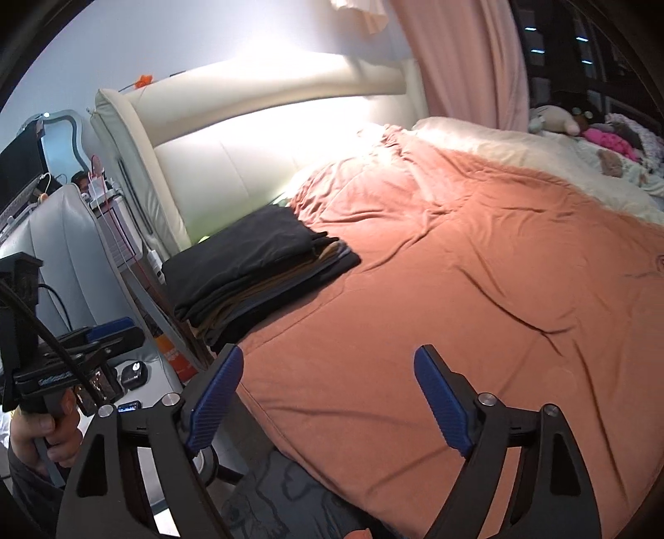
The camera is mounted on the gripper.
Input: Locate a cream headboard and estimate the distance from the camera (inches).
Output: 257,154, 38.5 inches
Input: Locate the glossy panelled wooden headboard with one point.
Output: I can't answer that: there isn't a glossy panelled wooden headboard in the photo.
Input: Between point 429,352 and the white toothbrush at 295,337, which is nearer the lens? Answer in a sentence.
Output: I can't find the white toothbrush in this picture.
